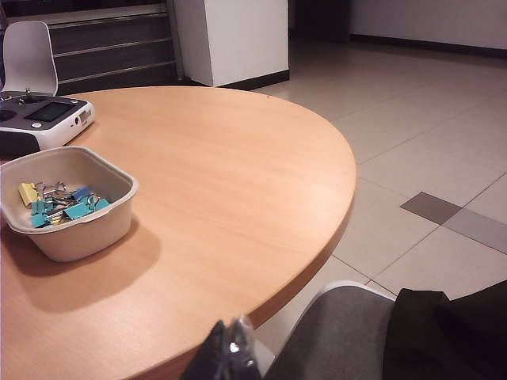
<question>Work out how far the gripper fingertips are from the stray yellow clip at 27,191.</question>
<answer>41.7 cm</answer>
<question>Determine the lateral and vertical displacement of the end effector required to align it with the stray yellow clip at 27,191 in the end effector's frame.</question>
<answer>left: 26.5 cm, down: 14.1 cm</answer>
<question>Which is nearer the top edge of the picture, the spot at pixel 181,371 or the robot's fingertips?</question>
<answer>the robot's fingertips</answer>
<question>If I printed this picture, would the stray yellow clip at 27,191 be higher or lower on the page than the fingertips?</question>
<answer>higher</answer>
